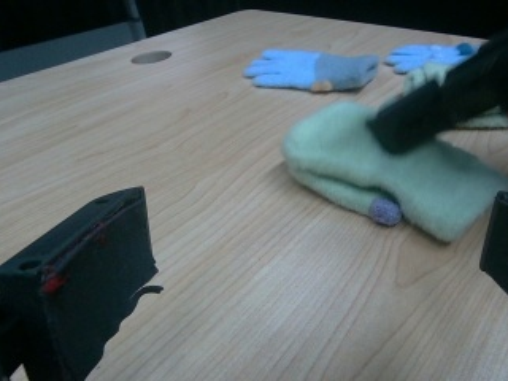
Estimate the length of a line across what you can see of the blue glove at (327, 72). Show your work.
Actual size ≈ 12.6 cm
Endpoints: (248, 66), (374, 76)
Size in pixels = sqrt((374 - 248)^2 + (76 - 66)^2) = 126 px
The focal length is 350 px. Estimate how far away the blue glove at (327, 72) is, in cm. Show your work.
Depth = focal length * actual size / size in pixels = 350 * 12.6 / 126 = 35.0 cm
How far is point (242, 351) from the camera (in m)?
0.13
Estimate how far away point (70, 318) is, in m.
0.06
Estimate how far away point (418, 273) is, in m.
0.15
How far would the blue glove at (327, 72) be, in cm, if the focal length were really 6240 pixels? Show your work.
Depth = focal length * actual size / size in pixels = 6240 * 12.6 / 126 = 624.0 cm
